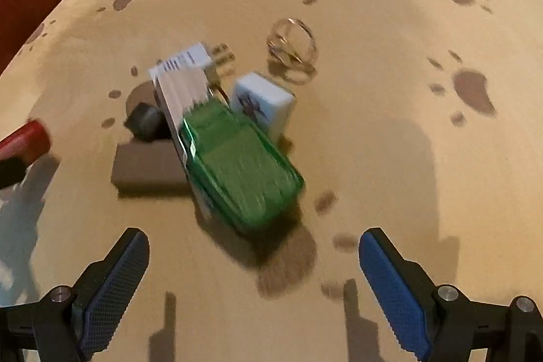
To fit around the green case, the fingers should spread 4 centimeters.
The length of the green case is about 6 centimeters.
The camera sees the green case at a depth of 14 centimeters.
